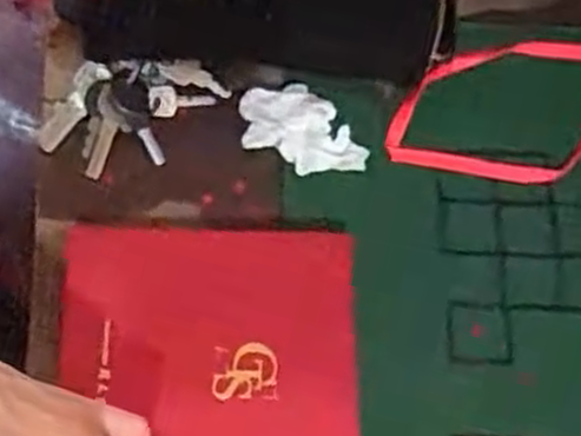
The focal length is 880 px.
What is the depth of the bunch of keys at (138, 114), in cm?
48.3
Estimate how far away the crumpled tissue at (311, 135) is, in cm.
46.4
